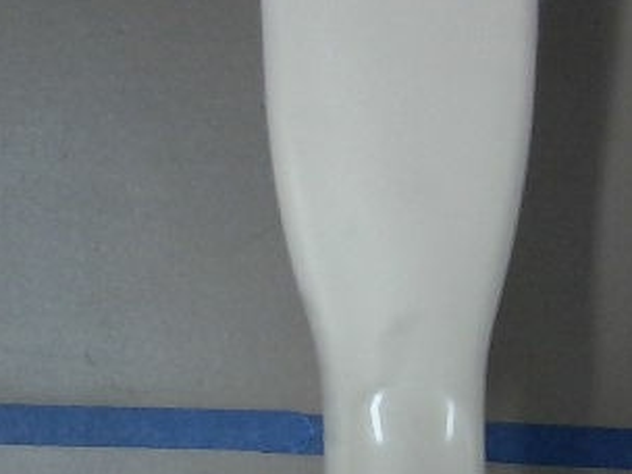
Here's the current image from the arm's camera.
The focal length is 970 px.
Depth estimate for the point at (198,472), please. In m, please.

Around 0.221 meters.

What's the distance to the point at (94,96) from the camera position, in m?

Around 0.211 meters.

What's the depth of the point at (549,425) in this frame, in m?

Around 0.215 meters.

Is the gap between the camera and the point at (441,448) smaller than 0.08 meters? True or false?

False.

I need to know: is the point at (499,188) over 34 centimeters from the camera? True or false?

False.

